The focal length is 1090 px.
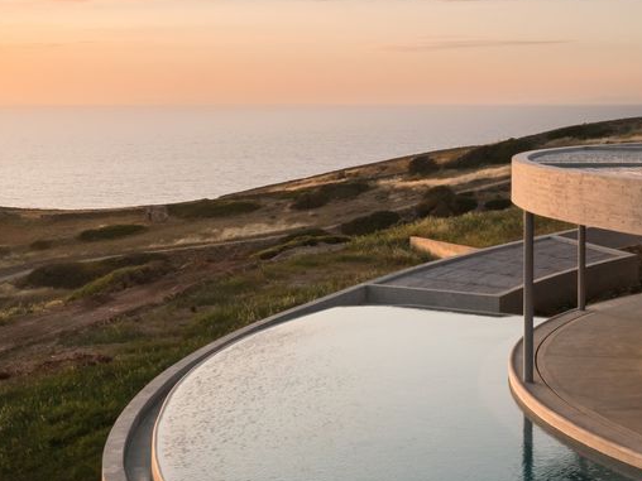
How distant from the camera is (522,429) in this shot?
516 inches

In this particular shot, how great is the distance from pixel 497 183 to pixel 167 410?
45.1 meters

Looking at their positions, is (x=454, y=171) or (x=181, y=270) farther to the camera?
(x=454, y=171)

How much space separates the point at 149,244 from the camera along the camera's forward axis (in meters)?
59.5

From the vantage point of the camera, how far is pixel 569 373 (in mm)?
15093

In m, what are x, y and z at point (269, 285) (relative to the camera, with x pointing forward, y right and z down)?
(31.13, -1.36, 1.26)

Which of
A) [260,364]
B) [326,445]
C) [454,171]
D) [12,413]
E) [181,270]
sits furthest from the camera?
[454,171]

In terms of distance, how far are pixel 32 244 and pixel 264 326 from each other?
42.4m

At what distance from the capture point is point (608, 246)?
1089 inches

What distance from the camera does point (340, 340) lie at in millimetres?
19453

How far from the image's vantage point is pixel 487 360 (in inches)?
671

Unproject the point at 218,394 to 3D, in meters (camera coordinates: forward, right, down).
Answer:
(16.05, -1.42, 2.19)

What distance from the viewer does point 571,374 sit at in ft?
49.3

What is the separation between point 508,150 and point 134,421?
63461mm

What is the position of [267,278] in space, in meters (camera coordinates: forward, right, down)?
(32.04, -1.47, 1.08)

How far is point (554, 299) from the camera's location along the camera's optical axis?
73.7 feet

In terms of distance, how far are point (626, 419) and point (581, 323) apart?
5.73 m

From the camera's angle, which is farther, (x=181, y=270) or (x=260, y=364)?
(x=181, y=270)

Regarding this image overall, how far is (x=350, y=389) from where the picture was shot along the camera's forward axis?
15727 mm

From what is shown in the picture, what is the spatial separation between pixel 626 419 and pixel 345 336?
25.5 ft

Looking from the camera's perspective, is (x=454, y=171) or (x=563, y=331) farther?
(x=454, y=171)

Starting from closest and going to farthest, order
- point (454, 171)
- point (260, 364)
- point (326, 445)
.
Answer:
point (326, 445) → point (260, 364) → point (454, 171)

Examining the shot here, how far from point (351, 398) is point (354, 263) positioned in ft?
55.8
